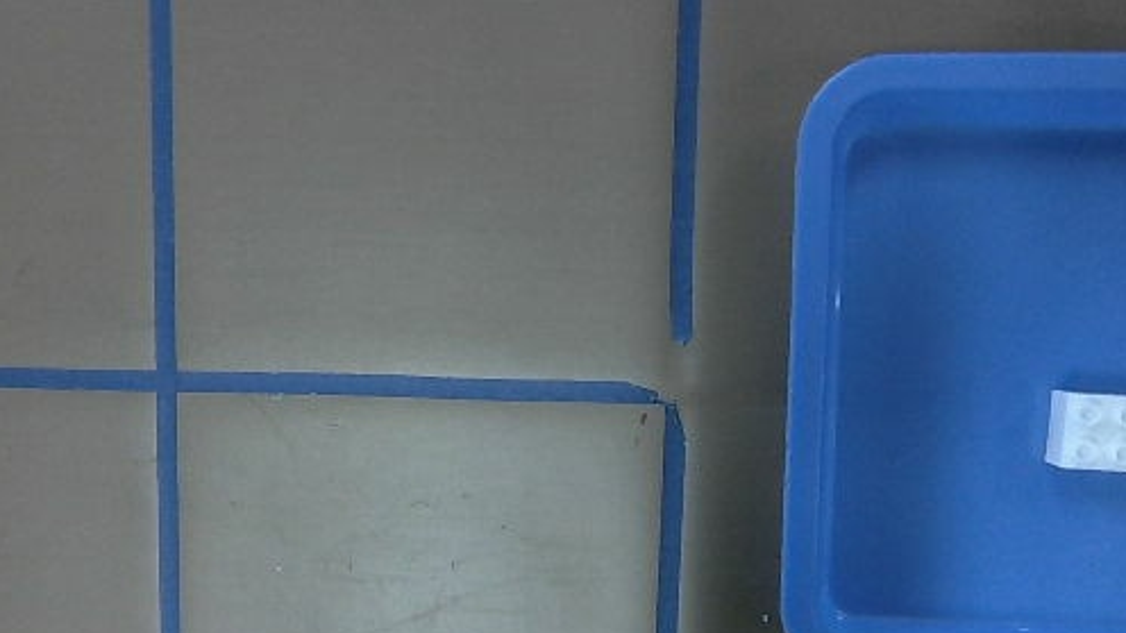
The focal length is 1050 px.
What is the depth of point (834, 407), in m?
0.47
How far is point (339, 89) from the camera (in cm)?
48.1
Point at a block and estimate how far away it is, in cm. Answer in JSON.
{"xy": [1097, 429], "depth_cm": 44.5}
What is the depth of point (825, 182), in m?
0.43
